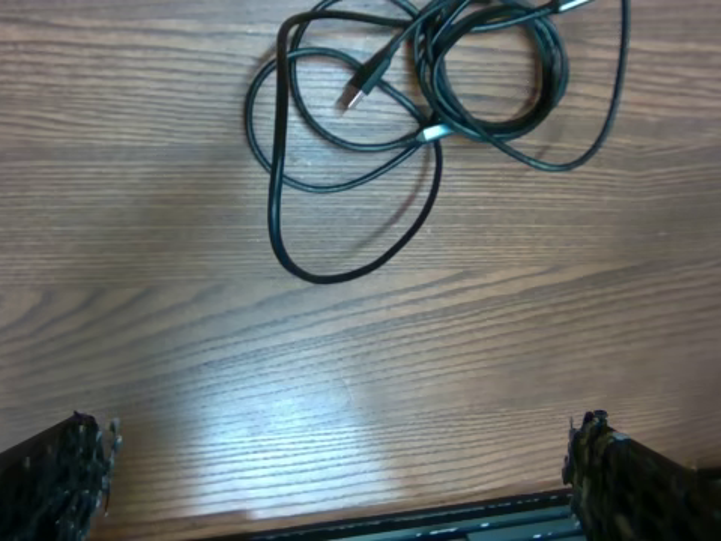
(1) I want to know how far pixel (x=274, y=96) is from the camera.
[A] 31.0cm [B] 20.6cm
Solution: A
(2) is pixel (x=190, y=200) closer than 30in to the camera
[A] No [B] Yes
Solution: B
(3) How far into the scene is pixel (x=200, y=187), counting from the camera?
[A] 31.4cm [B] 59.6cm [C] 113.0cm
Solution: A
